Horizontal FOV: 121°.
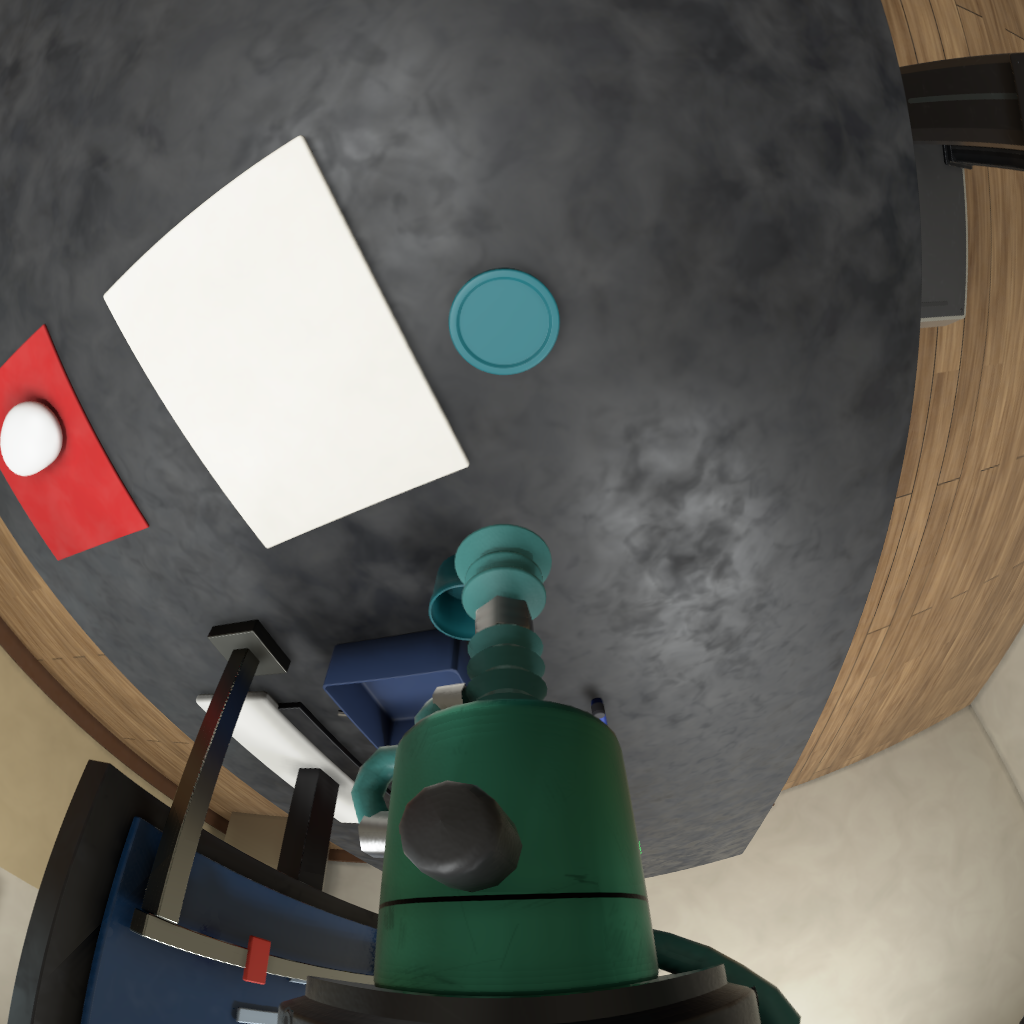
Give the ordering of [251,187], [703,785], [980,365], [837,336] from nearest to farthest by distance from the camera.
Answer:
[251,187] < [837,336] < [703,785] < [980,365]

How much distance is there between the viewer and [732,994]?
0.099ft

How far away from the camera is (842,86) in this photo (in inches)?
7.33

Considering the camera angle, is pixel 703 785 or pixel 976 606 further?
pixel 976 606

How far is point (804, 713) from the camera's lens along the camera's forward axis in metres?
0.60

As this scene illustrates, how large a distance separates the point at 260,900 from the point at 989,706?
14.952ft

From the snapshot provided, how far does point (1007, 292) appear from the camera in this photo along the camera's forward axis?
85.1 centimetres

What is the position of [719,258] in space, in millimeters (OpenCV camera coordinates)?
(138, -168, 271)

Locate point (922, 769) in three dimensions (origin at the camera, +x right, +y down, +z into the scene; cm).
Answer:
(305.5, 191.6, 231.2)

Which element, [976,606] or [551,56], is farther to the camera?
[976,606]

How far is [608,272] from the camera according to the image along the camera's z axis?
0.28m

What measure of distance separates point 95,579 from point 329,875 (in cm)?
386.3

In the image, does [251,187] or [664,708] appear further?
[664,708]

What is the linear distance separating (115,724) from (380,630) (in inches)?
120.26

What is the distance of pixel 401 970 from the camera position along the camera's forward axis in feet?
0.12

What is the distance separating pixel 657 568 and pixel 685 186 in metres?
0.31

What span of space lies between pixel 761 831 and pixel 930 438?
2.80 metres

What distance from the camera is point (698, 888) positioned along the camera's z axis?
232.8 cm

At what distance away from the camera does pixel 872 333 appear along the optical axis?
293 millimetres

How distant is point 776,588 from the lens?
442mm

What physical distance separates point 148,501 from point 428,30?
436mm

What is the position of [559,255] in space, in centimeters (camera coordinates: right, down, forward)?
(3.0, -16.0, 27.2)

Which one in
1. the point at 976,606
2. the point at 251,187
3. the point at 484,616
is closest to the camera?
the point at 484,616
